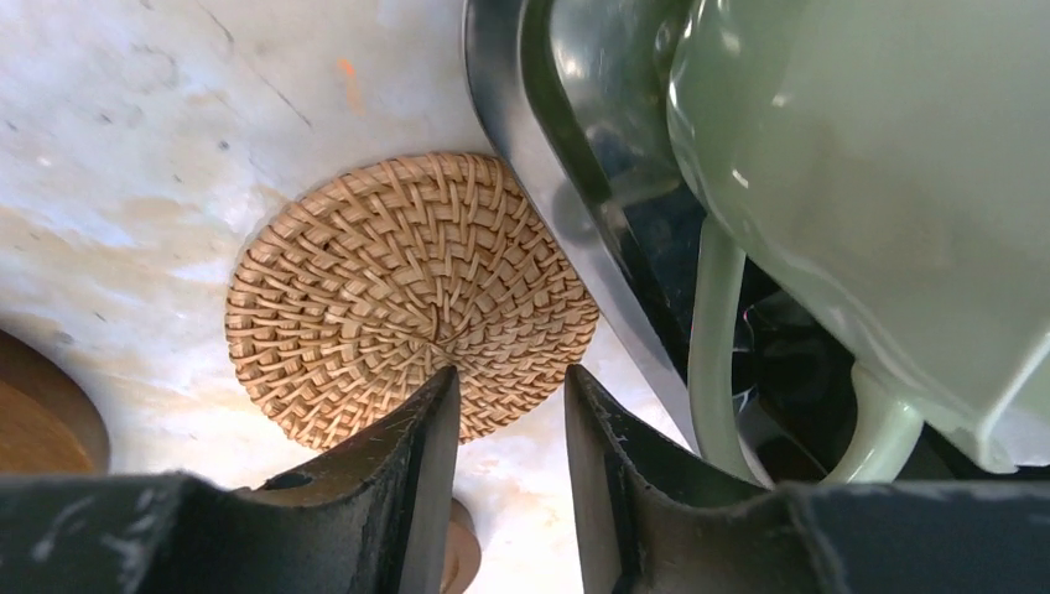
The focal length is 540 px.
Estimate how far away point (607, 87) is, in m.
0.117
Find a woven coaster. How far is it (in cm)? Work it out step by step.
Position in the image: (406, 277)
Edge pixels: (256, 404), (541, 223)
Size in the image = sqrt((541 - 256)**2 + (404 - 223)**2) = 338 px
True size ~ 8.5 cm
Depth = focal length * true size / size in the image = 540 * 8.5 / 338 = 13.6 cm
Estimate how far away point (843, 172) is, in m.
0.081
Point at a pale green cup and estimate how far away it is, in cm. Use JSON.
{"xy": [858, 108], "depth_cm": 7.7}
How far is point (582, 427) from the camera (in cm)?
10.5
